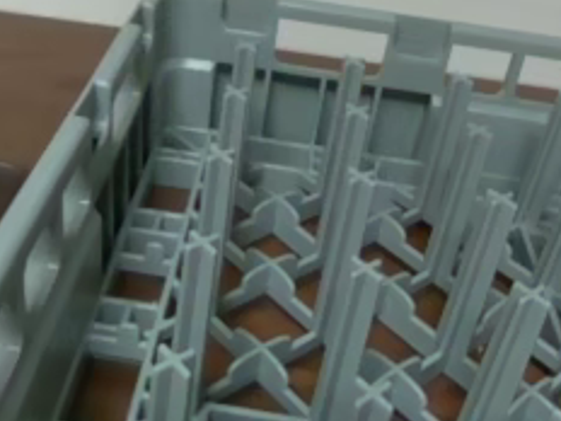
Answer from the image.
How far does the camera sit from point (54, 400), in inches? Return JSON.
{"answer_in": 10.8}
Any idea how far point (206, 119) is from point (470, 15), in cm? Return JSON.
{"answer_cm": 25.1}
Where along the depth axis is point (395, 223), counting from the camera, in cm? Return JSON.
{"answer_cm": 40.7}
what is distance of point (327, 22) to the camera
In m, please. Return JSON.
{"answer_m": 0.427}
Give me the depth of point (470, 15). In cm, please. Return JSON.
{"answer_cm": 59.0}
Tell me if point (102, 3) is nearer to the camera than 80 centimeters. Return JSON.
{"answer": true}
